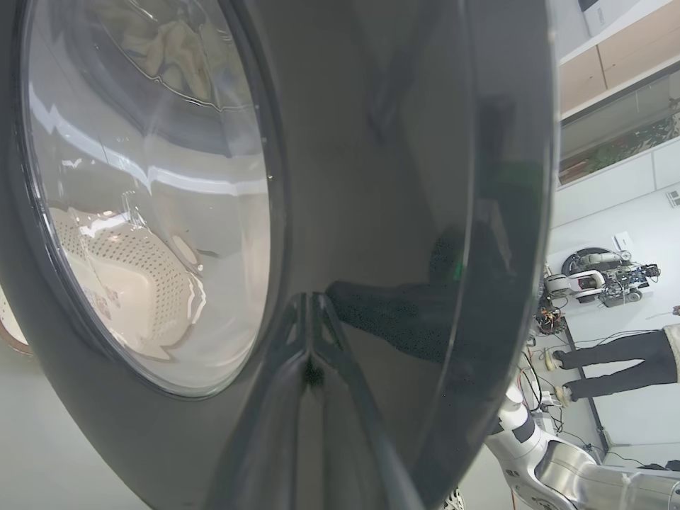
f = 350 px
Range to the spot at pixel (19, 423), in inches? -> 18.5 inches
Range to the spot at pixel (74, 450), in inches? -> 19.9 inches
Range to the spot at pixel (44, 426), in inches? -> 19.3 inches
Range to the spot at pixel (12, 440), in inches? -> 17.9 inches
